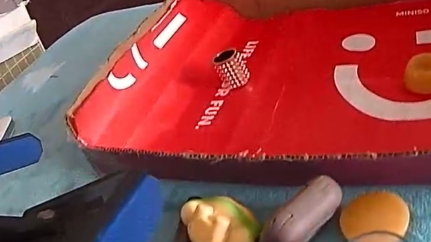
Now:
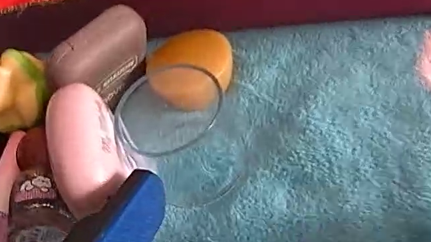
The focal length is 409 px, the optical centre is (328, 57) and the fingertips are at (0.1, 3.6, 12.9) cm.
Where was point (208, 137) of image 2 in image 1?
out of view
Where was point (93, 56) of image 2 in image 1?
[308, 220]
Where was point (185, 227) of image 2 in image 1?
out of view
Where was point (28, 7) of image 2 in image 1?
[223, 158]
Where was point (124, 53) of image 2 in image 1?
[327, 213]
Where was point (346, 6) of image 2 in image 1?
out of view
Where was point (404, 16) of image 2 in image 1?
out of view
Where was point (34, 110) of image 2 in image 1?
out of view
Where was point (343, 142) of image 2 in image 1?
out of view
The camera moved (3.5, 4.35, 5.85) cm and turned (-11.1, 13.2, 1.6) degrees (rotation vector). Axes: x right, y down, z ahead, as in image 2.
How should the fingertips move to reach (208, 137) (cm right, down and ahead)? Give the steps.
Match in image 1: out of view, so can't triangulate
Estimated depth: about 15.2 cm
Right of the camera: about -4.7 cm
Down from the camera: about 3.1 cm
From the fingertips = (right, down, depth) - fingertips = (-4.7, 3.1, 15.2) - (0.1, 3.6, 12.9) = (-4.8, -0.5, 2.3) cm
Is that point where the fingertips would close? no
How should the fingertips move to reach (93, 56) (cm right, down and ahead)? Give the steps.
Match in image 1: (308, 220)
Lens distortion: too large to triangulate
Estimated depth: about 13.4 cm
Right of the camera: about -8.7 cm
Down from the camera: about 0.0 cm
From the fingertips = (right, down, depth) - fingertips = (-8.7, 0.0, 13.4) - (0.1, 3.6, 12.9) = (-8.8, -3.6, 0.5) cm
Is that point where the fingertips would close? no
